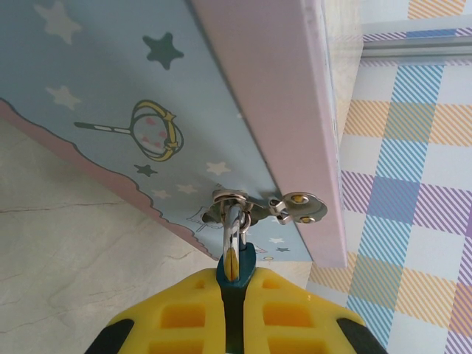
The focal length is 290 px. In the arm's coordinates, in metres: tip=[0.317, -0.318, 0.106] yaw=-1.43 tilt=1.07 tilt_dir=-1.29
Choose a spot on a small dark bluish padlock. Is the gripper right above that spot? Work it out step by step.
Small dark bluish padlock: pixel (243, 259)
Going straight down, the gripper lands at: (70, 226)
Offset right in the picture ≈ -0.003 m
Offset up in the picture ≈ 0.014 m (measured parallel to the ground, though from here the point appears below the landing spot)
Picture right, in the arm's axes = (cos(yaw), sin(yaw)) = (cos(-1.43), sin(-1.43)) = (0.140, -0.990)
Picture up, in the arm's axes = (-sin(yaw), cos(yaw)) = (0.990, 0.140)
Move = offset right × picture right + offset up × picture up = -0.003 × (0.140, -0.990) + 0.014 × (0.990, 0.140) = (0.013, 0.005) m
Goal = tip + move = (0.317, -0.318) + (0.013, 0.005) = (0.330, -0.313) m
Length of the move = √(0.013² + 0.005²) = 0.014 m
Lined up (within 0.02 m)? 0.014 < 0.02, so yes
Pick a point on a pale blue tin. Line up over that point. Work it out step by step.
Pale blue tin: pixel (110, 80)
Going straight down, the gripper lands at: (70, 226)
Offset right in the picture ≈ -0.023 m (measured parallel to the ground, though from here the point appears right of the landing spot)
Offset up in the picture ≈ 0.063 m
Picture right, in the arm's axes = (cos(yaw), sin(yaw)) = (cos(-1.43), sin(-1.43)) = (0.140, -0.990)
Picture up, in the arm's axes = (-sin(yaw), cos(yaw)) = (0.990, 0.140)
Move = offset right × picture right + offset up × picture up = -0.023 × (0.140, -0.990) + 0.063 × (0.990, 0.140) = (0.059, 0.032) m
Goal = tip + move = (0.317, -0.318) + (0.059, 0.032) = (0.376, -0.286) m
Length of the move = √(0.059² + 0.032²) = 0.067 m
Lined up already (within 0.02 m)? 0.067 ≥ 0.02, so no
